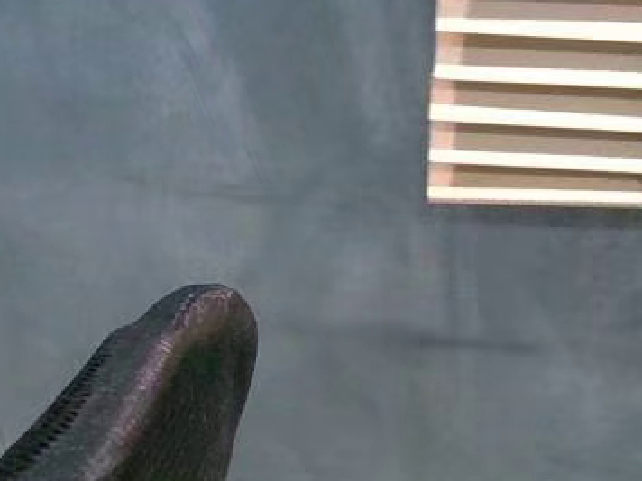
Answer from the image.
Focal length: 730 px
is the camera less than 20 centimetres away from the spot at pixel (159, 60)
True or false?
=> false
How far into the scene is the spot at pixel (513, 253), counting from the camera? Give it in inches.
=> Close to 21.8 inches.
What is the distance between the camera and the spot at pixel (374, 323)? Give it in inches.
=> Around 24.5 inches.
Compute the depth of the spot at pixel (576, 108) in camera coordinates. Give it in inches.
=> The spot at pixel (576, 108) sits about 17.0 inches away.
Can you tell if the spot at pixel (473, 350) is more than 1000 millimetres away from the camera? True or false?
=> false
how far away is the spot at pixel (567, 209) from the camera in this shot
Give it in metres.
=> The camera is 0.525 metres from the spot at pixel (567, 209).
